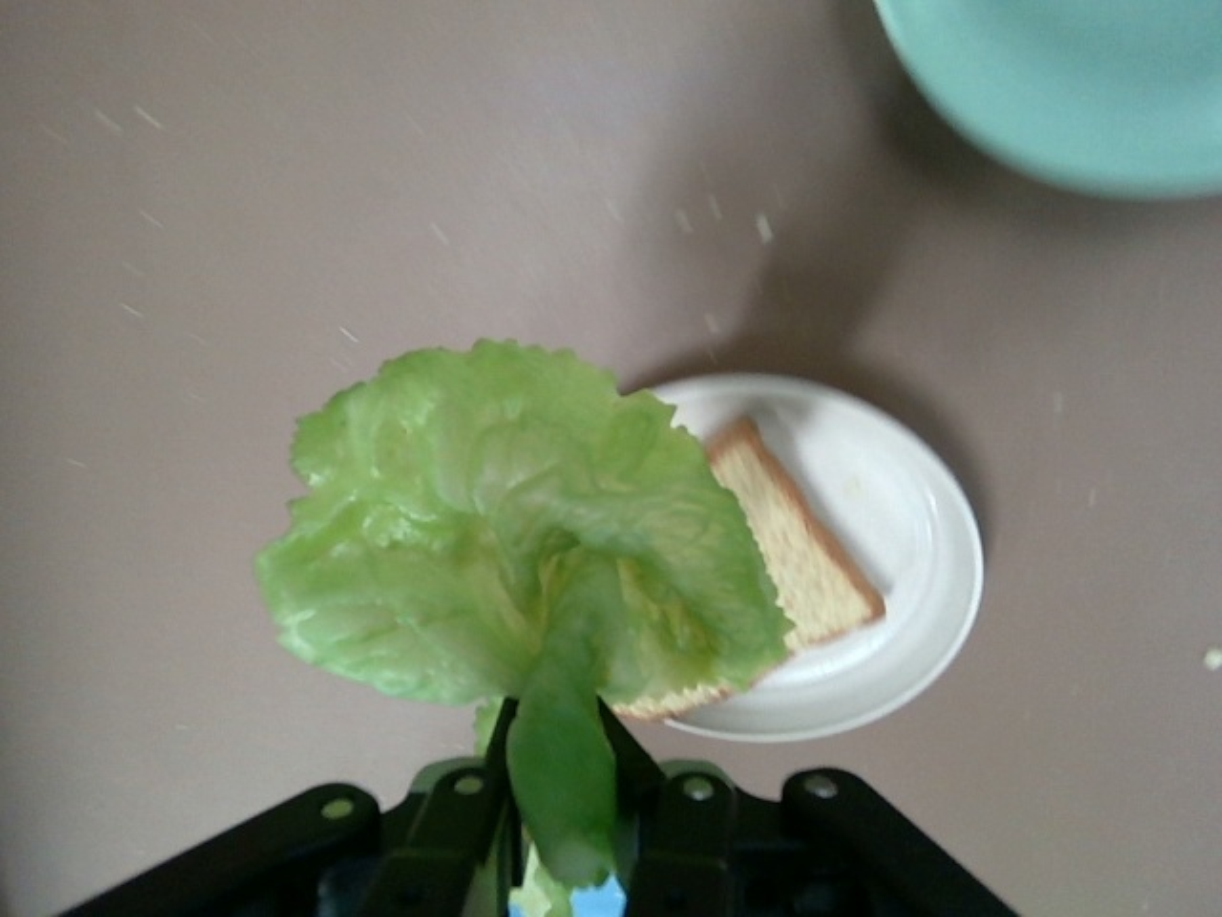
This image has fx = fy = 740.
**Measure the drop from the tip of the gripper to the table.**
I'd estimate 178 millimetres.

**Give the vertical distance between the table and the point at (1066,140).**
Its height is 15 millimetres.

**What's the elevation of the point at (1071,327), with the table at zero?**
Its height is 0 millimetres.

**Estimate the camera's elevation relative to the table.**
The camera is at 285 millimetres.

